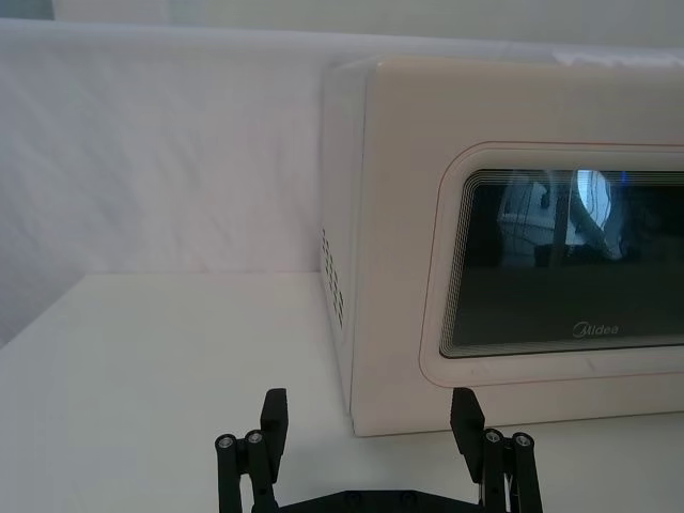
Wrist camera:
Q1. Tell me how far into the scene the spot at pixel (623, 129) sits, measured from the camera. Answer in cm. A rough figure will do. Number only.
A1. 23

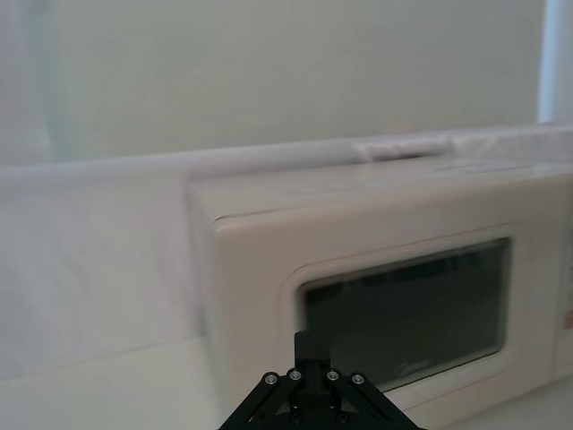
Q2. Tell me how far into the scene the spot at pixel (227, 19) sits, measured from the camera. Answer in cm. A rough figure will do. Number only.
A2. 60

